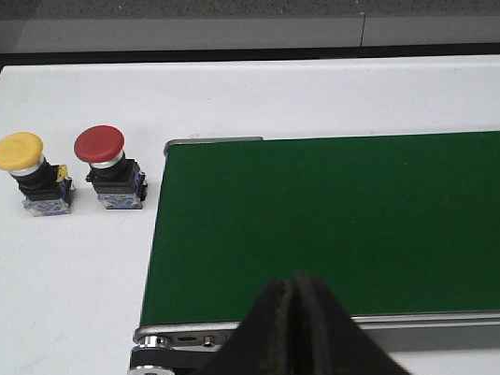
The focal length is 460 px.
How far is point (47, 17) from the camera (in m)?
0.489
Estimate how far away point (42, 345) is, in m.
0.346
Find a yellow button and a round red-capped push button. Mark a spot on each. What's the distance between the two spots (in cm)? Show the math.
Yellow button: at (16, 151), depth ≈ 35.9 cm
Round red-capped push button: at (99, 144), depth ≈ 36.2 cm
Gap in the image plane ≈ 6.3 cm
Depth gap = 36.2 − 35.9 = 0.3 cm
Straight-line distance = √(gap in the image plane² + depth gap²) = √(6.3² + 0.3²) = 6.3 cm
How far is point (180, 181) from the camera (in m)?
0.349
